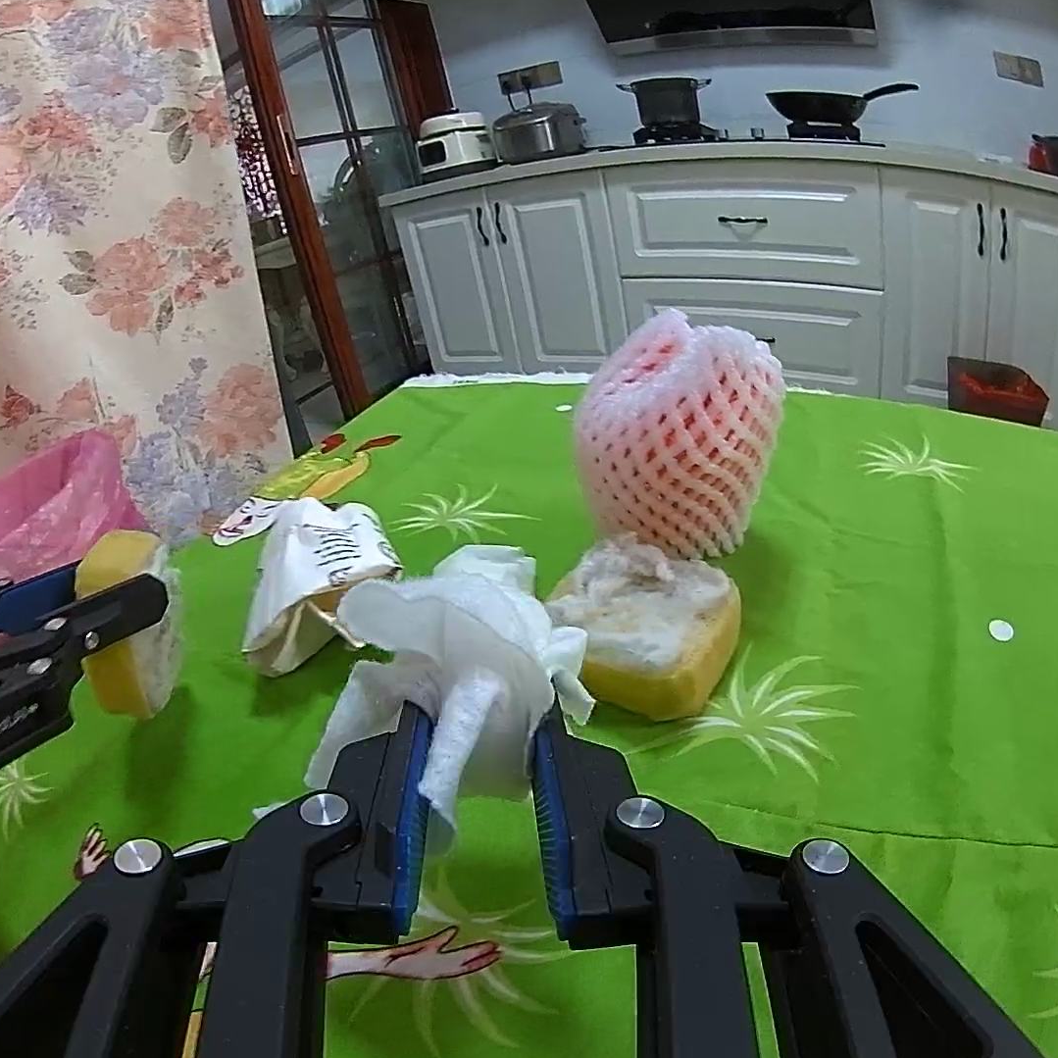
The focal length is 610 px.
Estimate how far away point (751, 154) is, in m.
1.128
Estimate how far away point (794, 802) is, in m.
0.150
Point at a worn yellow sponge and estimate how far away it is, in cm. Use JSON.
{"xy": [661, 620], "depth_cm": 19.0}
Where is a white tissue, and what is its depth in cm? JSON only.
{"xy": [481, 655], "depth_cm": 11.5}
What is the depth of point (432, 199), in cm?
169.0
